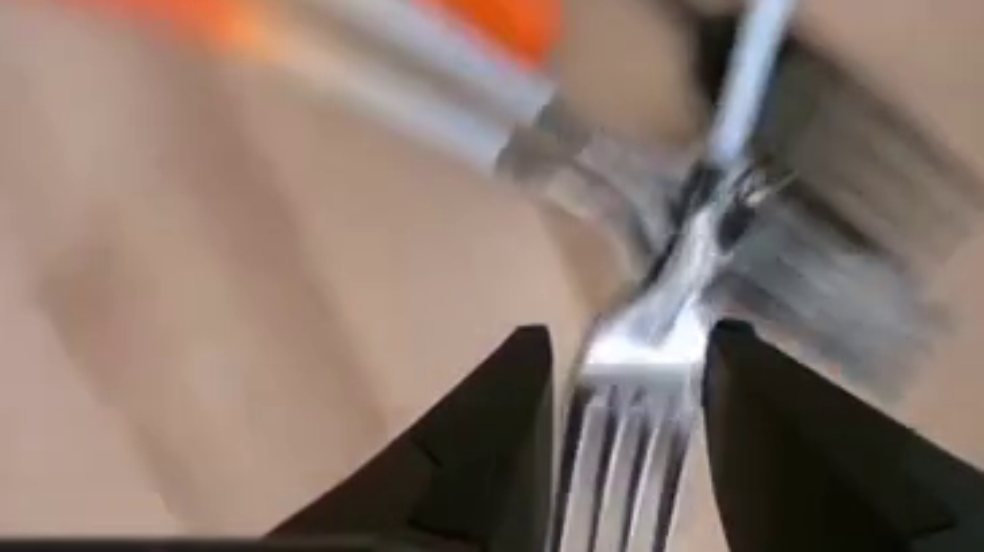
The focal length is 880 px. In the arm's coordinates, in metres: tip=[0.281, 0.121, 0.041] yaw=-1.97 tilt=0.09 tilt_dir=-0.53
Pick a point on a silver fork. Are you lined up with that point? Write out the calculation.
Silver fork: pixel (648, 340)
Going straight down, the gripper lands at: (611, 234)
Gap right in the image ≈ 0.007 m
Gap up in the image ≈ -0.021 m
Image right, in the arm's axes = (cos(yaw), sin(yaw)) = (cos(-1.97), sin(-1.97)) = (-0.389, -0.921)
Image up, in the arm's axes = (-sin(yaw), cos(yaw)) = (0.921, -0.389)
Move = gap right * image right + gap up * image up = 0.007 * (-0.389, -0.921) + (-0.021) * (0.921, -0.389) = (-0.022, 0.002) m
Goal = tip + move = (0.281, 0.121) + (-0.022, 0.002) = (0.259, 0.123) m
Length of the move = sqrt((-0.022)^2 + 0.002^2) = 0.022 m
Lined up (within 0.02 m)? 0.022 >= 0.02, so no
